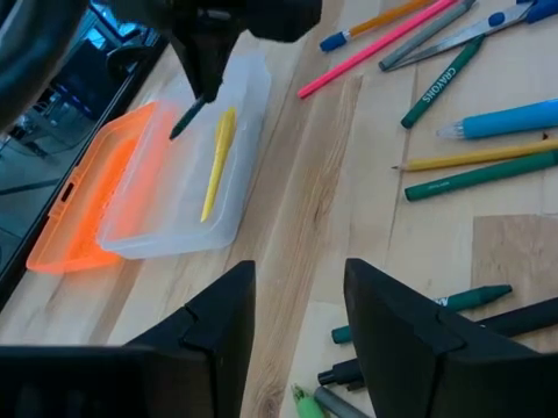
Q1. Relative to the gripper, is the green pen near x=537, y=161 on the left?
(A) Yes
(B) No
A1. B

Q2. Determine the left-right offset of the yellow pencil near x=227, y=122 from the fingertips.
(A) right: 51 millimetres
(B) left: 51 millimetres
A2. B

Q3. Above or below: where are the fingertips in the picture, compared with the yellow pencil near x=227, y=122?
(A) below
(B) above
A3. A

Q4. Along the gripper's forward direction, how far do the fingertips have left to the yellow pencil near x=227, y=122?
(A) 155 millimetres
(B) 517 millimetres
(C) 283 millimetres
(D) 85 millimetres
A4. C

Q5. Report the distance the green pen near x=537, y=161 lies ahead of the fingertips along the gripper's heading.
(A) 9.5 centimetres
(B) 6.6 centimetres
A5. A

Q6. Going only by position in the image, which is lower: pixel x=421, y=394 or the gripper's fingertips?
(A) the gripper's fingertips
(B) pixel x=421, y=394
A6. B

